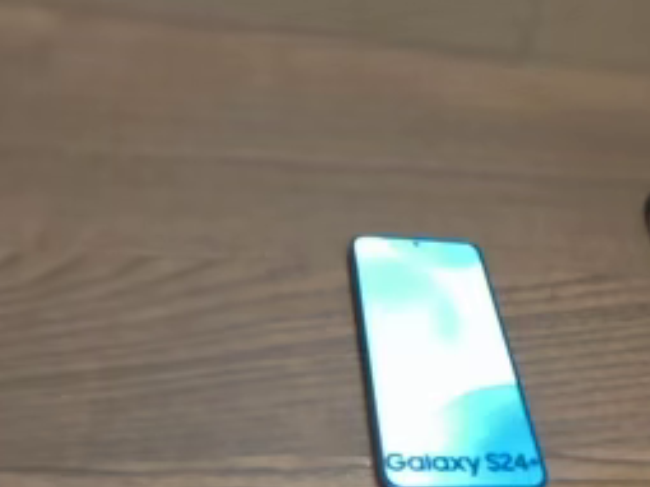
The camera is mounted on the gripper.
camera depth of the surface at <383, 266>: 448 mm.
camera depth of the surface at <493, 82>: 634 mm.
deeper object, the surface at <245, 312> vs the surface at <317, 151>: The surface at <317, 151>.
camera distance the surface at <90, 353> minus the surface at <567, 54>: -299 mm.
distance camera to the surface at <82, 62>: 558 mm.
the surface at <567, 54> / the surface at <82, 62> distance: 389 mm.
